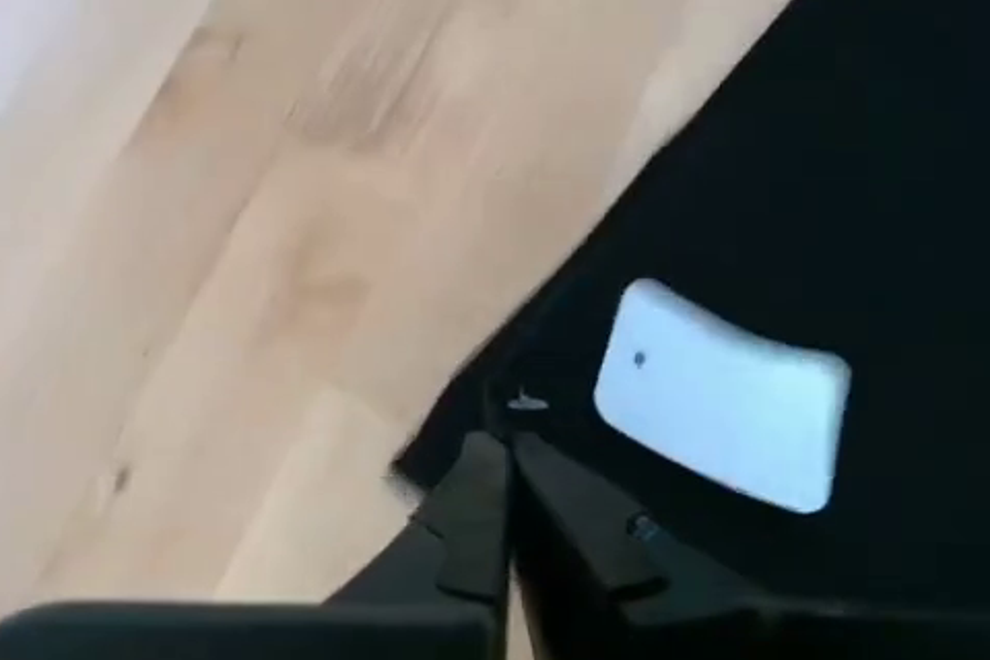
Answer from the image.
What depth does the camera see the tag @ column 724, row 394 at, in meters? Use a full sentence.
From the lens, the tag @ column 724, row 394 is about 0.176m away.
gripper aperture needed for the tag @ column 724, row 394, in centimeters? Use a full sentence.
In reality, the tag @ column 724, row 394 is 4.0cm wide.
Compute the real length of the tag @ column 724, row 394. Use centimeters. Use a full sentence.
The longest measurement of the tag @ column 724, row 394 is around 6.4cm.
